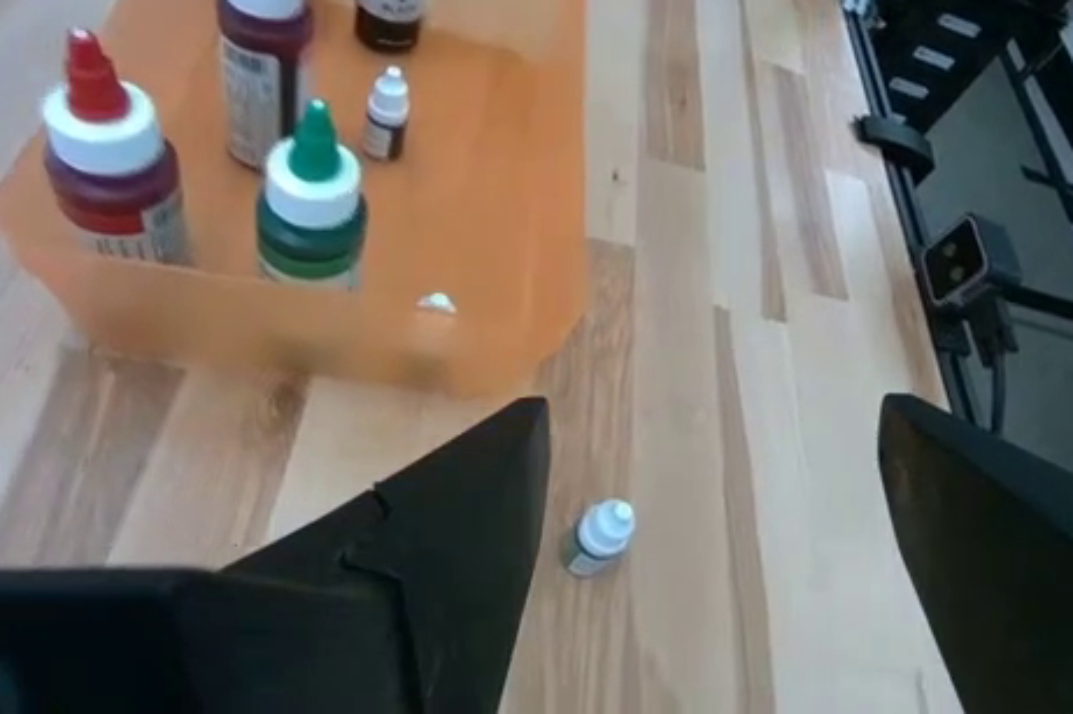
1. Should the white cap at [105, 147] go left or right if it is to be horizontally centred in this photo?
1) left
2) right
2) right
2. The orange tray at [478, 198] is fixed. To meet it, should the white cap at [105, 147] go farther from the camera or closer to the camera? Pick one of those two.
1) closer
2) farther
2) farther
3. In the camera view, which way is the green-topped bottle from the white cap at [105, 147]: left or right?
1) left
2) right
2) right
